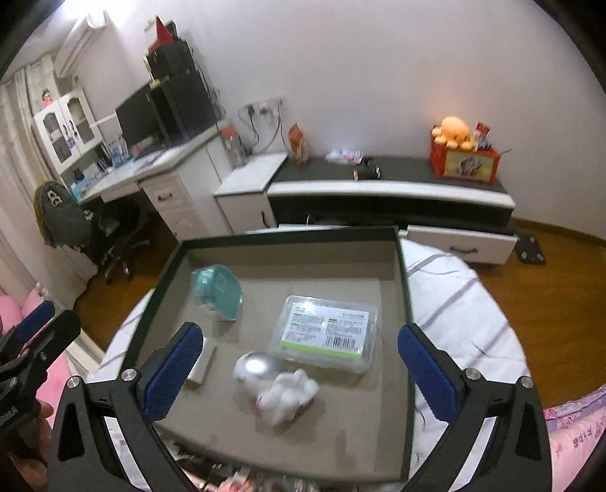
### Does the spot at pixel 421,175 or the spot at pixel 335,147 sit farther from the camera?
The spot at pixel 335,147

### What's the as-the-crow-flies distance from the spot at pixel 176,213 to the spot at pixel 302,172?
686 mm

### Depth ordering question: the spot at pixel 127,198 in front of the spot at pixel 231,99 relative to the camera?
No

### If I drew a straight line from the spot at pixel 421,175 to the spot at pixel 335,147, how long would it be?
491 mm

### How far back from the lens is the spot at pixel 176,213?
1080 mm

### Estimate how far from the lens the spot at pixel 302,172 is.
1124 mm

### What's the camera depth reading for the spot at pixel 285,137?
1192 mm

